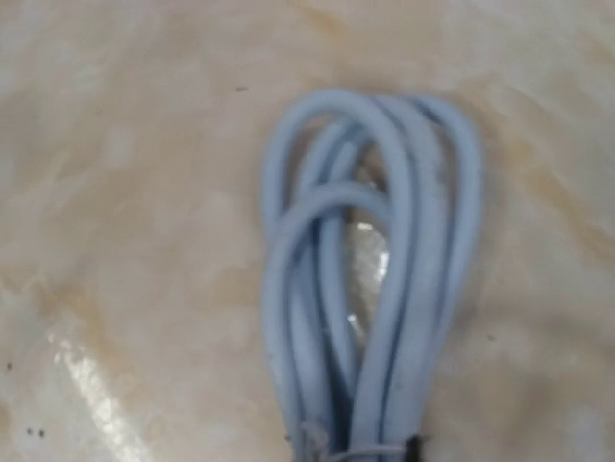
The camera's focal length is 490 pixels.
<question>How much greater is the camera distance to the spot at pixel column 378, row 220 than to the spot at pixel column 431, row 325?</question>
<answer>The gap is 0.031 m.</answer>
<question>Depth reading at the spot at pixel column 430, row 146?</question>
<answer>It's about 0.122 m away.</answer>
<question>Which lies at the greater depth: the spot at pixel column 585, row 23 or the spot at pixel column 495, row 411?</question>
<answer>It's the spot at pixel column 585, row 23.</answer>
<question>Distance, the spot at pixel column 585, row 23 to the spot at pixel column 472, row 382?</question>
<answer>It's about 0.126 m.</answer>
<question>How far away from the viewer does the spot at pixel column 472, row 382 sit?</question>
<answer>About 0.129 m.</answer>
